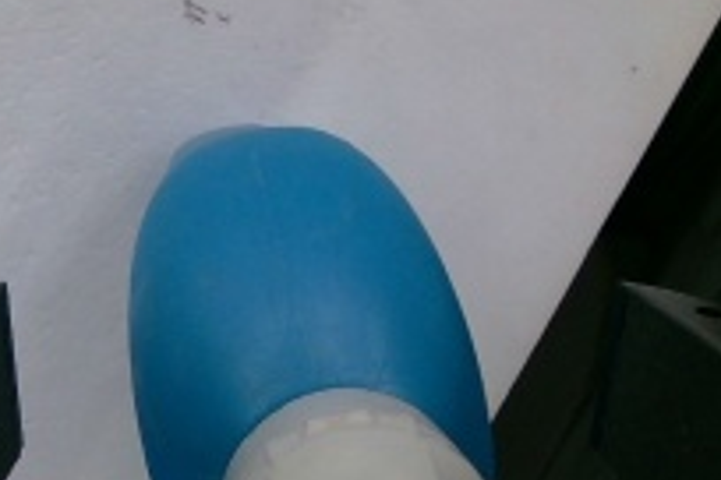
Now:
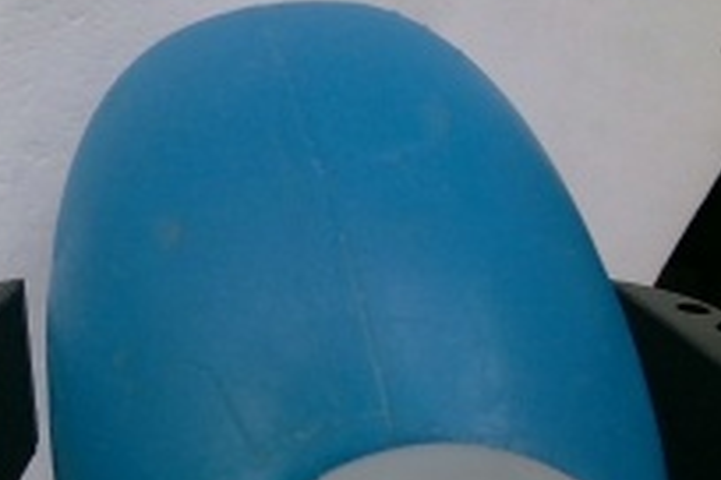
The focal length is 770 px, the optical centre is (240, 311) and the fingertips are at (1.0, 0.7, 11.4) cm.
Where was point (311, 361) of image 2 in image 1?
[278, 349]
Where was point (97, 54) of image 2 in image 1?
[117, 88]
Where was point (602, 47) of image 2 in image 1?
[531, 70]
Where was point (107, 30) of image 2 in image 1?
[125, 68]
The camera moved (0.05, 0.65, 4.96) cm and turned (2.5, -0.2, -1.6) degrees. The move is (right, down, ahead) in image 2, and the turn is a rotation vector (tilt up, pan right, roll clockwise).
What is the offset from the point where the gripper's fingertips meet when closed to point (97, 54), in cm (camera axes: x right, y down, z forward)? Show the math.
Match in image 1: (117, 88)
Lens distortion: small
Without the rotation = (117, 88) rotated by (-2.5, 0.2, 1.6) degrees = (127, 121)
Shift in y = 121 - 54 = 67 px
Pixels from centre = 121 - 311 = -190 px
Depth = (focal length × move down - pixels from centre × move ahead) / shift = (770 × 0.65 - (-190) × 4.96) / 67 = (500.5 - (-942.4)) / 67 = 1442.9 / 67 = 21.5 cm
Right of the camera = (x - centre x) × depth / focal length = (97 - 240) × 21.5 / 770 = -4.0 cm
Down from the camera = (y - centre y) × depth / focal length = (54 - 311) × 21.5 / 770 = -7.2 cm
Offset = (right, down, depth) - fingertips = (-4.0, -7.2, 21.5) - (1.0, 0.7, 11.4) = (-5.0, -7.9, 10.1) cm
If I closed now, would that point be between the fingertips? no
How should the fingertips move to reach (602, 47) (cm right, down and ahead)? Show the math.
Match in image 1: (531, 70)
Lens distortion: small
Without the rotation = (531, 70) rotated by (-2.5, 0.2, 1.6) degrees = (537, 114)
Shift in y = 114 - 47 = 67 px
Pixels from centre = 114 - 311 = -197 px
Depth = (focal length × move down - pixels from centre × move ahead) / shift = (770 × 0.65 - (-197) × 4.96) / 67 = (500.5 - (-977.12)) / 67 = 1477.62 / 67 = 22.1 cm
Right of the camera = (x - centre x) × depth / focal length = (602 - 240) × 22.1 / 770 = 10.4 cm
Down from the camera = (y - centre y) × depth / focal length = (47 - 311) × 22.1 / 770 = -7.6 cm
Offset = (right, down, depth) - fingertips = (10.4, -7.6, 22.1) - (1.0, 0.7, 11.4) = (9.4, -8.3, 10.7) cm
If I closed now, would that point be between the fingertips? no
